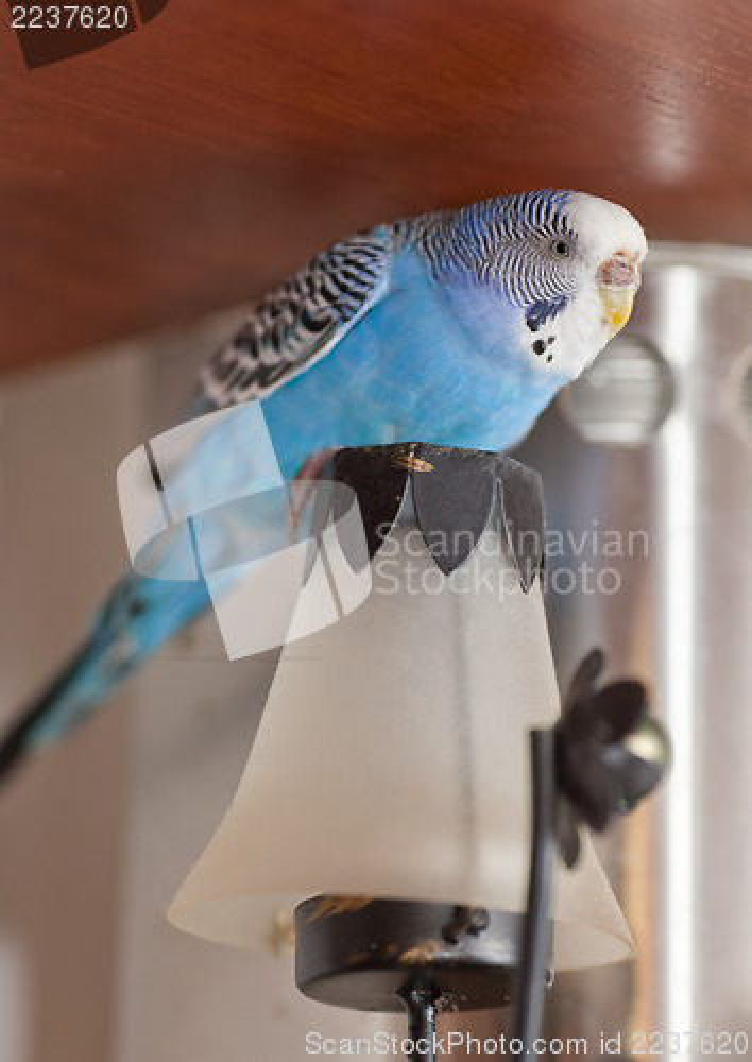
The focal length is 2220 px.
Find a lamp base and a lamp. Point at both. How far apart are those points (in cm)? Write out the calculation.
Lamp base: at (404, 954), depth ≈ 50.8 cm
Lamp: at (411, 759), depth ≈ 51.1 cm
Gap in the image plane ≈ 4.4 cm
Depth gap = 51.1 - 50.8 = 0.3 cm
Total distance = √(gap in the image plane² + depth gap²) = √(4.4² + 0.3²) = 4.4 cm
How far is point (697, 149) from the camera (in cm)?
58.5
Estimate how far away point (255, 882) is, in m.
0.510
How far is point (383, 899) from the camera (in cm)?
50.5
